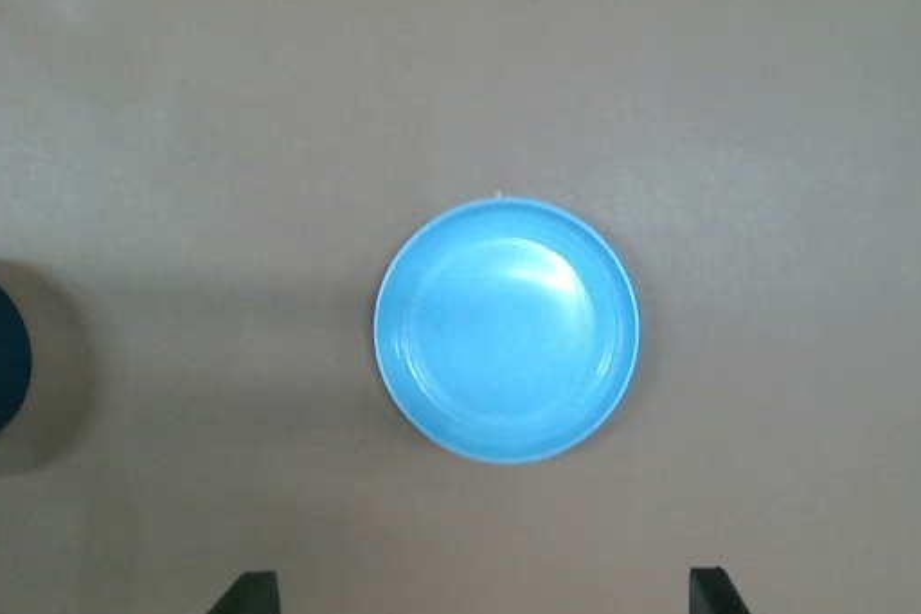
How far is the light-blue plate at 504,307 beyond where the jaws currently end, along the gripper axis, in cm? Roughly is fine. Approx. 37 centimeters
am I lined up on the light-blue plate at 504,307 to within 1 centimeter No
